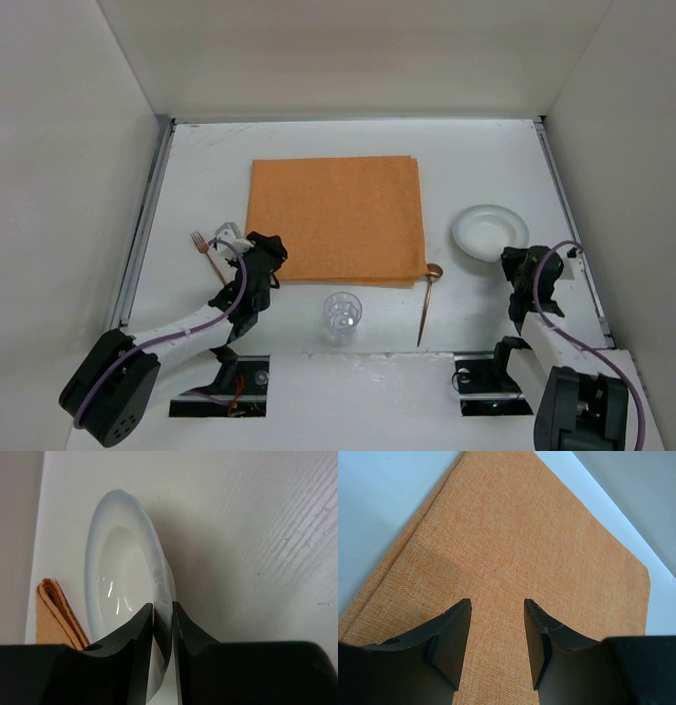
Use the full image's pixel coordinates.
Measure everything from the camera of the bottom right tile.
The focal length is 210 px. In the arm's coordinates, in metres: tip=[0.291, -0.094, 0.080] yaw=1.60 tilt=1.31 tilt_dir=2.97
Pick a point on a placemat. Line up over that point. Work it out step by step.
Placemat: pixel (512, 541)
Spot straight below the gripper: (463, 617)
Offset right in the image ≈ 0.060 m
Offset up in the image ≈ 0.102 m
Image right, in the arm's axes = (cos(yaw), sin(yaw)) = (cos(1.60), sin(1.60)) = (-0.029, 1.000)
Image up, in the arm's axes = (-sin(yaw), cos(yaw)) = (-1.000, -0.029)
Move = offset right × image right + offset up × image up = 0.060 × (-0.029, 1.000) + 0.102 × (-1.000, -0.029) = (-0.104, 0.057) m
New position = tip + move = (0.291, -0.094) + (-0.104, 0.057) = (0.187, -0.037) m
Distance to move = √((-0.104)² + 0.057²) = 0.119 m
Lined up already (within 0.02 m)? 0.119 ≥ 0.02, so no
